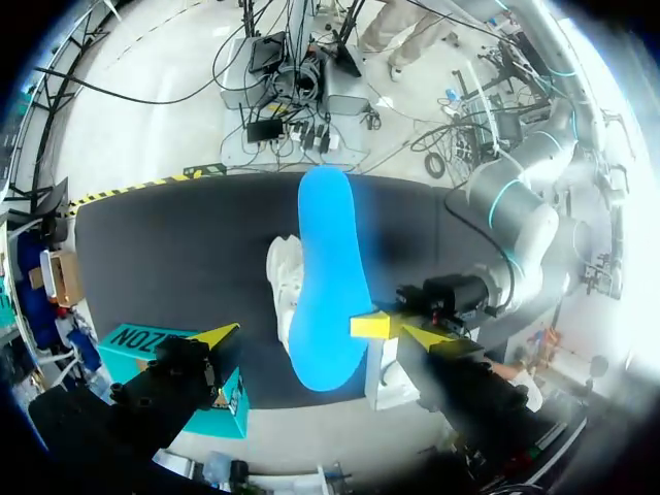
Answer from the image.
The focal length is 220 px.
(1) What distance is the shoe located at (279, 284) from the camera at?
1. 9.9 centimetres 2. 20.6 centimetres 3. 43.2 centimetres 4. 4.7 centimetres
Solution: 3
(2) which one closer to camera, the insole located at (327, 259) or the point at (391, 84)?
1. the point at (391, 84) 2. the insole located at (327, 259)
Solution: 2
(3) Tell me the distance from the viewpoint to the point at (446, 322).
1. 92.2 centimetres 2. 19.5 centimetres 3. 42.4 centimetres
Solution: 2
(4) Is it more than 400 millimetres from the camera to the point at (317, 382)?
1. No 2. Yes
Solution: 1
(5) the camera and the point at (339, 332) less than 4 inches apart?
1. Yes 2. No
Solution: 2
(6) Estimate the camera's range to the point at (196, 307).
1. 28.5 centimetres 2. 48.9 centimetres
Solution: 2
